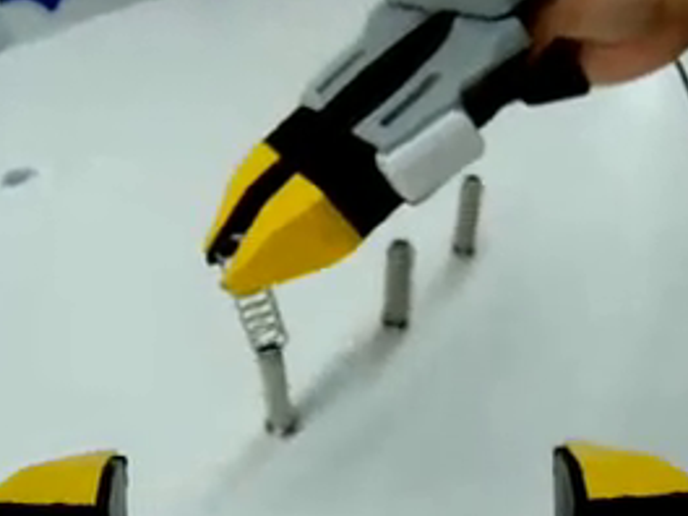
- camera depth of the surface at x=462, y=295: 34.2 cm.
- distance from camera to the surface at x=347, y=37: 79.5 cm.
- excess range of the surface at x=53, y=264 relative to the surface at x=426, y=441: 10.6 cm.
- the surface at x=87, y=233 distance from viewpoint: 39.6 cm.
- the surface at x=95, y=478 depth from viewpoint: 9.5 cm.
